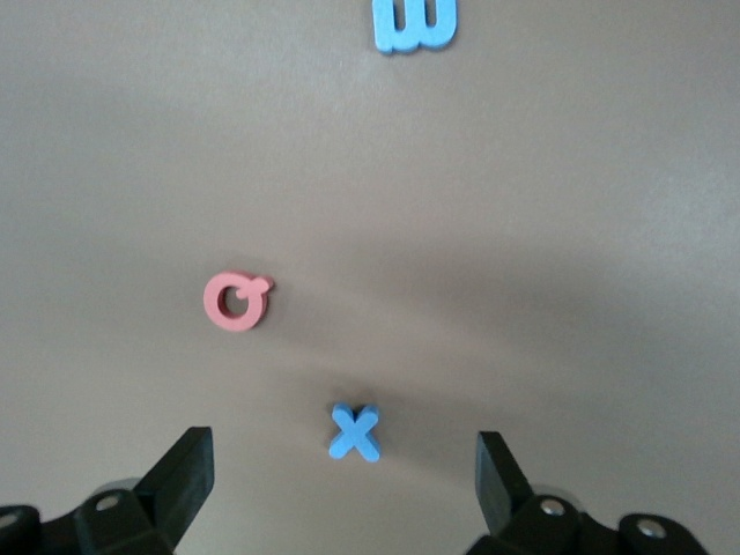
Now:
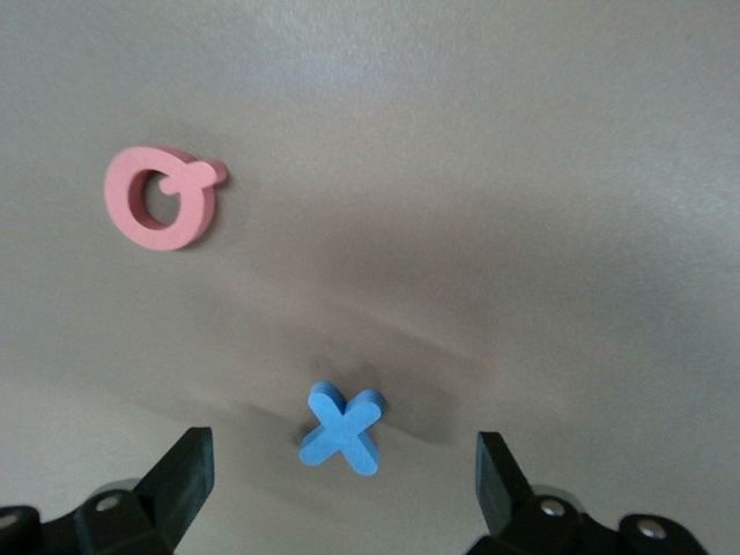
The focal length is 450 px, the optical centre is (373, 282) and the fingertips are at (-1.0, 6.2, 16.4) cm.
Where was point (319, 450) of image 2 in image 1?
[341, 447]
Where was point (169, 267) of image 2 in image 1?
[240, 340]
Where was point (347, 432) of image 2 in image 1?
[358, 433]
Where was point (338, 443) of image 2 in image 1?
[353, 441]
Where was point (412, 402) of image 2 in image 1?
[409, 410]
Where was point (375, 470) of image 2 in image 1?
[378, 457]
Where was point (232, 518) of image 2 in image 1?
[272, 498]
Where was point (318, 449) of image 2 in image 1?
[340, 446]
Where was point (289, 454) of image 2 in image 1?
[322, 453]
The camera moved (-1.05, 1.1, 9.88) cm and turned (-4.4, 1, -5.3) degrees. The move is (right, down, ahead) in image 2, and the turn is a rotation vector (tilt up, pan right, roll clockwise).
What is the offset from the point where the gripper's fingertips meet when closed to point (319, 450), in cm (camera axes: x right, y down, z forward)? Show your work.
Same point in image 1: (341, 447)
Lens distortion: small
Without the rotation = (341, 447) rotated by (4.4, -1, 5.3) degrees = (321, 405)
Disparity in y = 405 - 450 = -45 px
Pixels from centre = 405 - 282 = 123 px
Depth = (focal length × move down - pixels from centre × move ahead) / disparity = (450 × 1.1 - 123 × 9.88) / (-45) = (495 - 1215.24) / (-45) = -720.24 / (-45) = 16.0 cm
Right of the camera = (x - centre x) × depth / focal length = (319 - 373) × 16.0 / 450 = -1.9 cm
Down from the camera = (y - centre y) × depth / focal length = (450 - 282) × 16.0 / 450 = 6.0 cm
Offset = (right, down, depth) - fingertips = (-1.9, 6.0, 16.0) - (-1.0, 6.2, 16.4) = (-0.9, -0.2, -0.4) cm
Between the fingers? yes
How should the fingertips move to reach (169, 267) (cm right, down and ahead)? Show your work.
Same point in image 1: (240, 340)
Lens distortion: small
Without the rotation = (240, 340) rotated by (4.4, -1, 5.3) degrees = (229, 293)
Disparity in x = 229 - 169 = 60 px
Pixels from centre = 229 - 373 = -144 px
Depth = (focal length × move right - pixels from centre × move ahead) / disparity = (450 × (-1.05) - (-144) × 9.88) / 60 = (-472.5 - (-1422.72)) / 60 = 950.22 / 60 = 15.8 cm
Right of the camera = (x - centre x) × depth / focal length = (169 - 373) × 15.8 / 450 = -7.2 cm
Down from the camera = (y - centre y) × depth / focal length = (267 - 282) × 15.8 / 450 = -0.5 cm
Offset = (right, down, depth) - fingertips = (-7.2, -0.5, 15.8) - (-1.0, 6.2, 16.4) = (-6.2, -6.7, -0.6) cm
Between the fingers? no
